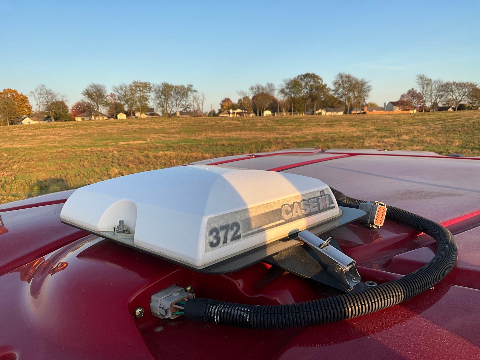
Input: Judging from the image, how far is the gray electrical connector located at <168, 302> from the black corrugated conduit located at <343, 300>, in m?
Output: 0.207 m
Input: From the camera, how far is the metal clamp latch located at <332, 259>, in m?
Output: 0.562 m
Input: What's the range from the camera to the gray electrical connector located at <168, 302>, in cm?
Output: 55.6 cm
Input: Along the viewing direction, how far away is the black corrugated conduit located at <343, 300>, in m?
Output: 0.525 m
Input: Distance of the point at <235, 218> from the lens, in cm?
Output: 57.2 cm
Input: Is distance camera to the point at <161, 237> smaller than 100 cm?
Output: yes
